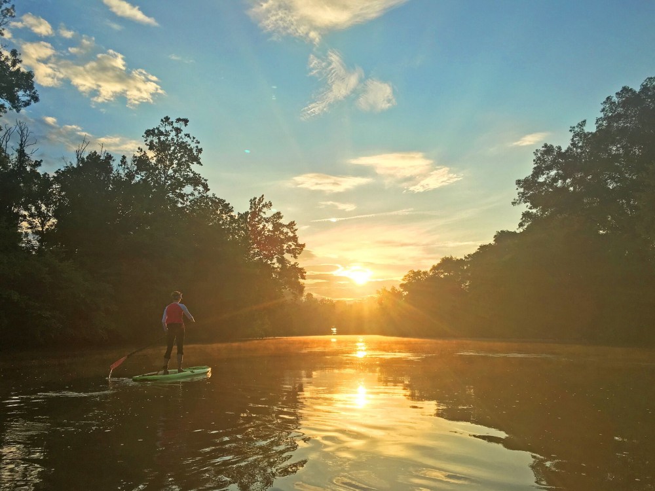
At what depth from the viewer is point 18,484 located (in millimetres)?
5105

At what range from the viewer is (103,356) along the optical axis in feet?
79.7

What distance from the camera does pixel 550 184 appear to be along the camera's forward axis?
52.7m

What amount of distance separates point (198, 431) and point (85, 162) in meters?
43.1

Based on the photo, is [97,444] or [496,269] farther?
[496,269]

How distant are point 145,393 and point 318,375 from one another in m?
6.28

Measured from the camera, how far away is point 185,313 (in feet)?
50.0

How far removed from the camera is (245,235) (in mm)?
62812

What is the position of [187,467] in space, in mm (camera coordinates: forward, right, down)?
(5777, -1577, 2495)

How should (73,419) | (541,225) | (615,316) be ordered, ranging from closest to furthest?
(73,419), (615,316), (541,225)

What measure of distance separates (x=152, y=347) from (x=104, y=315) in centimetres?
413

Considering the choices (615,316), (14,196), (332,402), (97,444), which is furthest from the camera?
(615,316)

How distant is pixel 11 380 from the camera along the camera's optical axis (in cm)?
1427

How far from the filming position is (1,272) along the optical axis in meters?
23.4

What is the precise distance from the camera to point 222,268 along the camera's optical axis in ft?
172

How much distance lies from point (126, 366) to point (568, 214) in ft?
144

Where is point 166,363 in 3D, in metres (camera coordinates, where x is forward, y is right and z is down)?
(14.84, -4.65, 3.41)

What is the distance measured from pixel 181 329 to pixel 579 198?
43235 millimetres

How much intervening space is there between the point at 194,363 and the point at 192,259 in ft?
97.0

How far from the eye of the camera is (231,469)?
574 centimetres

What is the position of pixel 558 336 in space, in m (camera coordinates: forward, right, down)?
(56.44, 25.31, 9.94)

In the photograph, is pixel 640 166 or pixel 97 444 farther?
pixel 640 166
